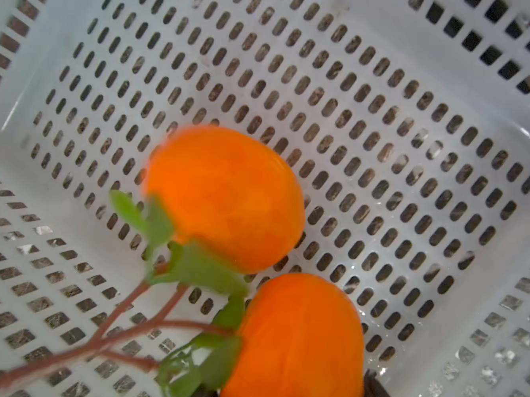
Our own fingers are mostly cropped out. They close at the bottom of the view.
| distance from camera to the orange at (294, 390) | 78 mm. |
| axial distance tip to the white perforated basket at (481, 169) | 82 mm. |
| the white perforated basket vert. offset from the gripper axis, wrist cam | Up: 55 mm. |
| the white perforated basket L/R of the jaws | Right. |
